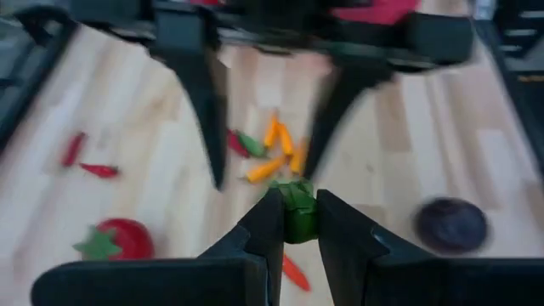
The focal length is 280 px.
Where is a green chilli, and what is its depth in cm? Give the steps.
Pixel: (297, 208)
Edge pixels: (290, 182), (306, 242)
Size in pixels = √((306 - 290)² + (242 - 182)²) = 62 px
Real size ≈ 2.5 cm
Depth = focal length · real size / size in pixels = 280 · 2.5 / 62 = 11.3 cm
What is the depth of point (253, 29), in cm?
13.3
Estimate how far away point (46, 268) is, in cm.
31.9
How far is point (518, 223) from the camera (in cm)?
30.4
